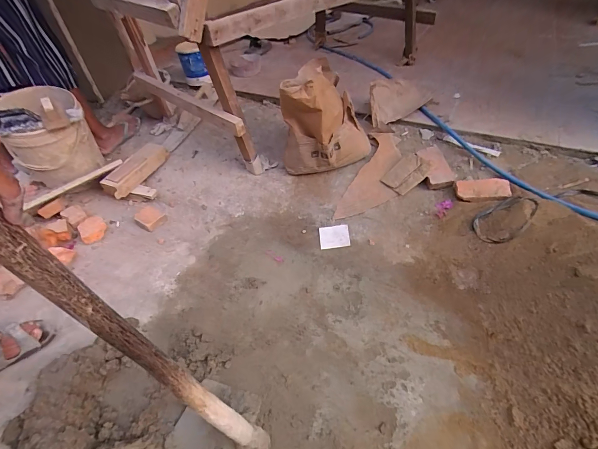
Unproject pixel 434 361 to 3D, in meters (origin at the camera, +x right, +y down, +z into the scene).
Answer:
(0.354, 0.355, 0.824)

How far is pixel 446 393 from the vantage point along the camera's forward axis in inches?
30.11

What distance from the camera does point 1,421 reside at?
768mm

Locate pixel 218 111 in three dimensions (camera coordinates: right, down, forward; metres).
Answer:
(-0.285, -0.401, 1.116)

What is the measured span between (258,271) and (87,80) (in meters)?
1.386

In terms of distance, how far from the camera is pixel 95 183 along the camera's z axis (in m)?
1.409

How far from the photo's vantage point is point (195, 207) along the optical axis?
1304 mm

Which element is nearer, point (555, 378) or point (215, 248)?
point (555, 378)

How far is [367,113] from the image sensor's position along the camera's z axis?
1.371 m

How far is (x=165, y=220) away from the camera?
1.271 metres

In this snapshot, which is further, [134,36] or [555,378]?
[134,36]

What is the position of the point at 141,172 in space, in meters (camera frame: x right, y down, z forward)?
(-0.666, -0.221, 1.337)

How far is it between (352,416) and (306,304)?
1.064 ft

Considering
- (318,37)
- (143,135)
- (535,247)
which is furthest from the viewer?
(318,37)

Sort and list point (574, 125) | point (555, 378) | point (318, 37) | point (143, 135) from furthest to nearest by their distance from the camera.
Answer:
point (318, 37) > point (143, 135) > point (574, 125) > point (555, 378)

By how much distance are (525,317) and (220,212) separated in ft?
3.449

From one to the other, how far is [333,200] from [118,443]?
0.914 meters

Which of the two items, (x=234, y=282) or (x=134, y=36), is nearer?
(x=234, y=282)

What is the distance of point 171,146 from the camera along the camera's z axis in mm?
1494

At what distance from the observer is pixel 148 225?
48.16 inches

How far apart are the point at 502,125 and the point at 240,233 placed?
3.500 feet

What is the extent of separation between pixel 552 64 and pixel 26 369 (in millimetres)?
2165

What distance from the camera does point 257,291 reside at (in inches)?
40.14
